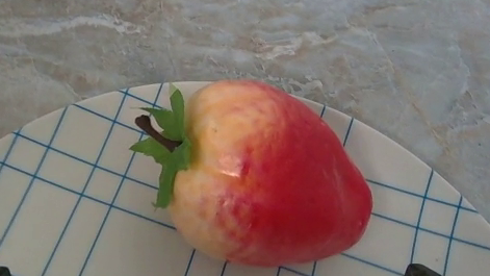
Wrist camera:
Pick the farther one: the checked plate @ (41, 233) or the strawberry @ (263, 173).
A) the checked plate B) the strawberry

A

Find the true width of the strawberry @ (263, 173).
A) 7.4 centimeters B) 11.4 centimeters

A

